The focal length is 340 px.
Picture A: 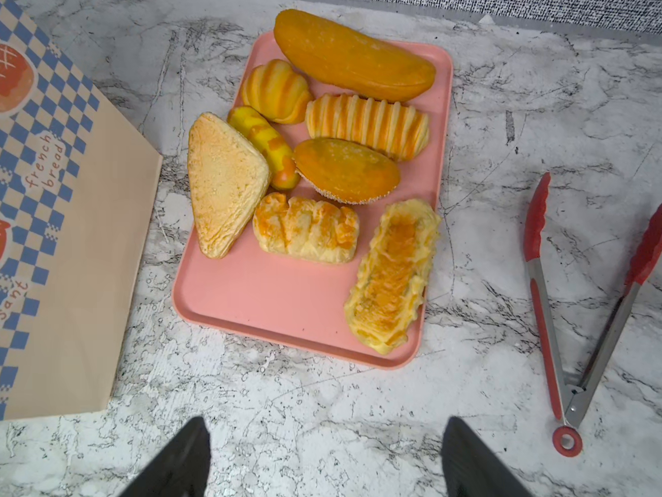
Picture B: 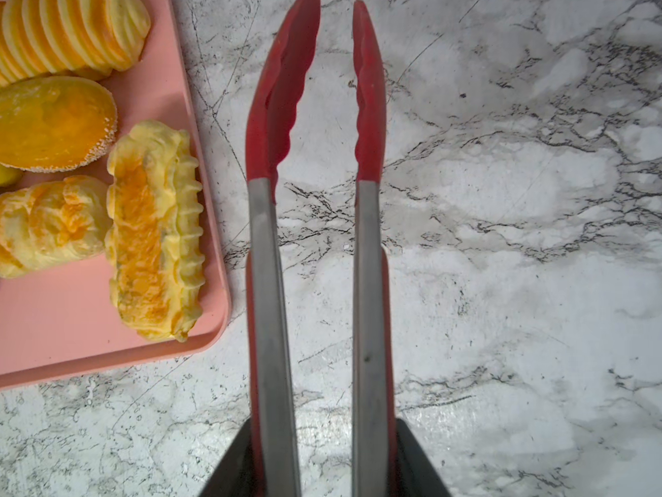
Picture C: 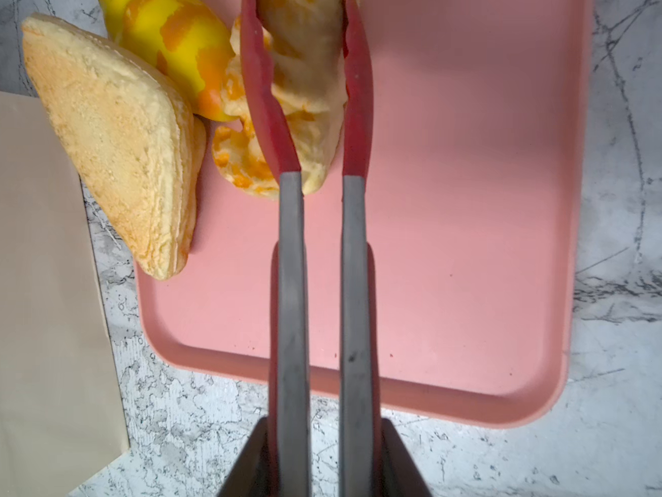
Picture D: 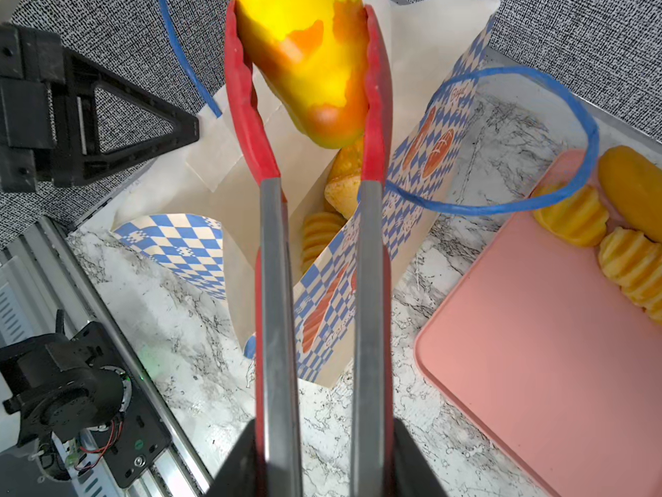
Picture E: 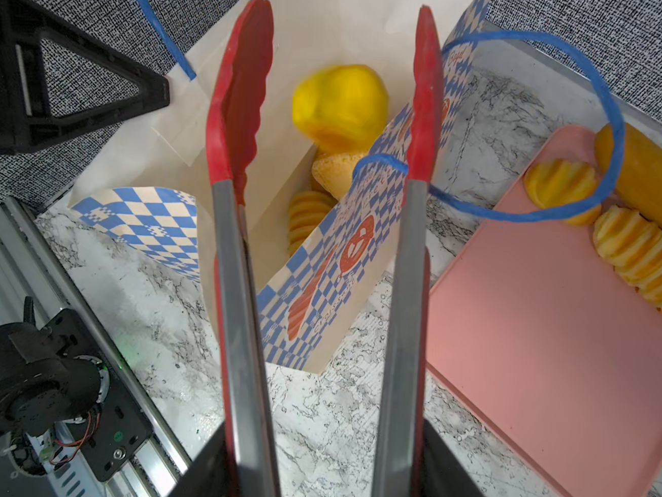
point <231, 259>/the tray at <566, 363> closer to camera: Point <231, 259>.
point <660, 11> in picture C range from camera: 142 mm.
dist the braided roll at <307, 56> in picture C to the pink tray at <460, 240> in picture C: 112 mm.
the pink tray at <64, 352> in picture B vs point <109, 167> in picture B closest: Point <109, 167> in picture B.
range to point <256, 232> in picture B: 99 mm.
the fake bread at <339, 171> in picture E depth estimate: 371 mm.
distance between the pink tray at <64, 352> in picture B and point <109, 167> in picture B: 166 mm.
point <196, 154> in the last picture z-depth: 239 mm.
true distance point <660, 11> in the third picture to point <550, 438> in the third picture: 190 mm.
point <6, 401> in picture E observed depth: 289 mm.
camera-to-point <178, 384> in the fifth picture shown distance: 414 mm.
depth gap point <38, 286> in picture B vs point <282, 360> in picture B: 204 mm.
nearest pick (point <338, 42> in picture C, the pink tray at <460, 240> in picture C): Point <338, 42> in picture C.
